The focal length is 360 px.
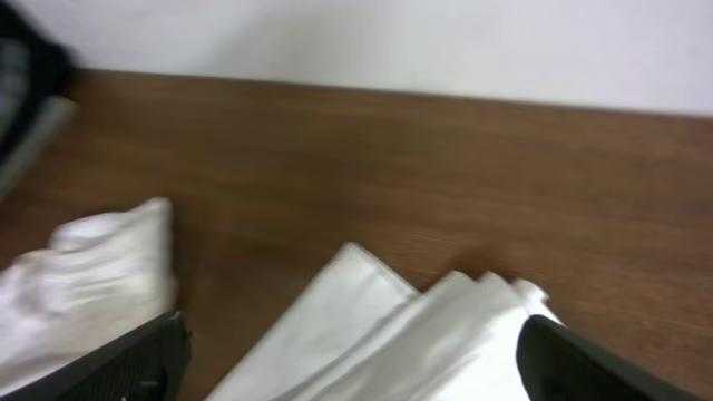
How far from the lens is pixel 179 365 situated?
0.297 feet

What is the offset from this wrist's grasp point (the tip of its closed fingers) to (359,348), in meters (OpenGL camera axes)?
(0.004, -0.059, -0.134)

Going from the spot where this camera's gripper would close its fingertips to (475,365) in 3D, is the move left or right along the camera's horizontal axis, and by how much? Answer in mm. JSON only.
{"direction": "right", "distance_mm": 70}

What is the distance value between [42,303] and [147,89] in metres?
0.22

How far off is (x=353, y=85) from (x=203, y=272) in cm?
20.0

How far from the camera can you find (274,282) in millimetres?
260

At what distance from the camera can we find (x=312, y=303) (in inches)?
9.69

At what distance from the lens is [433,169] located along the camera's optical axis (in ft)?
0.90

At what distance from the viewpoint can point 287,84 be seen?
34.1cm

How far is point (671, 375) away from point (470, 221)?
0.13 meters

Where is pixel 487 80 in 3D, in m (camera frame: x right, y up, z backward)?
(0.103, 0.091, -0.276)

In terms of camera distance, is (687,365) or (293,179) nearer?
(687,365)

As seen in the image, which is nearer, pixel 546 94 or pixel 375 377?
pixel 375 377

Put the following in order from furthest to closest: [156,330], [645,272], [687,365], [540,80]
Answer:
[540,80]
[645,272]
[687,365]
[156,330]

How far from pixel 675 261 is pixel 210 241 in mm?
316

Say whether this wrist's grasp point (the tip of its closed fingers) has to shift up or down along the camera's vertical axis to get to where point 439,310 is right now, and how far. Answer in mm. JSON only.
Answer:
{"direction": "down", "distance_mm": 35}

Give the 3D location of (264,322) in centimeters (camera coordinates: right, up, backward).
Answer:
(-6.1, -8.5, -24.9)

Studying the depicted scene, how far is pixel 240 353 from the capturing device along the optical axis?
0.24 meters

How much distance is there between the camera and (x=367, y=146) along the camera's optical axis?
29.4cm

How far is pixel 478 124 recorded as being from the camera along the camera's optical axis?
28.3cm

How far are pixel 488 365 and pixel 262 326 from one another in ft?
0.48

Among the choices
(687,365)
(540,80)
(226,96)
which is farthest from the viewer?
(226,96)

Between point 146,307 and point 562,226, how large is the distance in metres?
0.28

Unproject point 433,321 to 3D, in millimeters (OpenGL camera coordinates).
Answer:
(50, -76, -225)

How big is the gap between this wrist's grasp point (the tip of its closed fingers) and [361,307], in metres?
0.15

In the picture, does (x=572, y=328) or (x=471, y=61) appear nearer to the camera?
(x=572, y=328)

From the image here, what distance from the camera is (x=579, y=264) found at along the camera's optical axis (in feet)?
0.74
